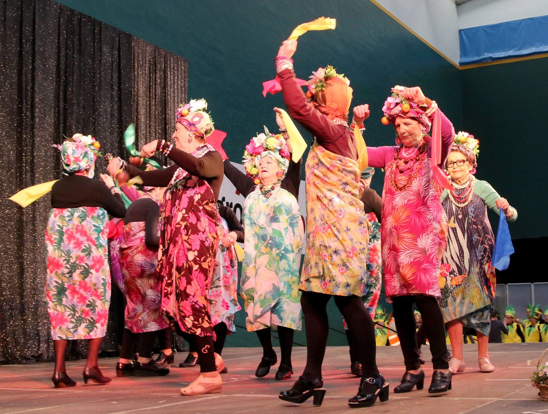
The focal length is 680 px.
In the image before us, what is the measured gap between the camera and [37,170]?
5.91m

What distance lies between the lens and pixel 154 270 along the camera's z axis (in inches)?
181

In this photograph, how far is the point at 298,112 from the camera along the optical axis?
287 cm

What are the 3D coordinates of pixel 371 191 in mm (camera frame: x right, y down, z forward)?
(616, -98, 4328)

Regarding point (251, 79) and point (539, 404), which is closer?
point (539, 404)

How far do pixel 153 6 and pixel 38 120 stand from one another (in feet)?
7.43

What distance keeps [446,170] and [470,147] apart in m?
0.23

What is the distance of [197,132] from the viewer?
141 inches

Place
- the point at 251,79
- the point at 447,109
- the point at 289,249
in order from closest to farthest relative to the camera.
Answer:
the point at 289,249
the point at 251,79
the point at 447,109

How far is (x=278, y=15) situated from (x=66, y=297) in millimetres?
6521

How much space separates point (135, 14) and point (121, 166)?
4.24 metres

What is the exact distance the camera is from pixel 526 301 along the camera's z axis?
1322cm

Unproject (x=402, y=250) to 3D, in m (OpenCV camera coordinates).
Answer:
(0.60, 0.20, 3.20)

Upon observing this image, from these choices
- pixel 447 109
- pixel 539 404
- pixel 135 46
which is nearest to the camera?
pixel 539 404

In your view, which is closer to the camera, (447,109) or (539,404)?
(539,404)

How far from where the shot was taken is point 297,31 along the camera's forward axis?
9.68 ft

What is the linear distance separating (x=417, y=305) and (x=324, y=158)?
0.85 m

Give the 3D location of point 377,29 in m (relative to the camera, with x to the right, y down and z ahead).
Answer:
(1.81, -3.11, 11.91)

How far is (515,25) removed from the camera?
46.5 ft

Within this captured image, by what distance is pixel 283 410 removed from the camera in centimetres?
271

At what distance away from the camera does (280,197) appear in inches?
169

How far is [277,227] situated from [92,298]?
3.86 feet
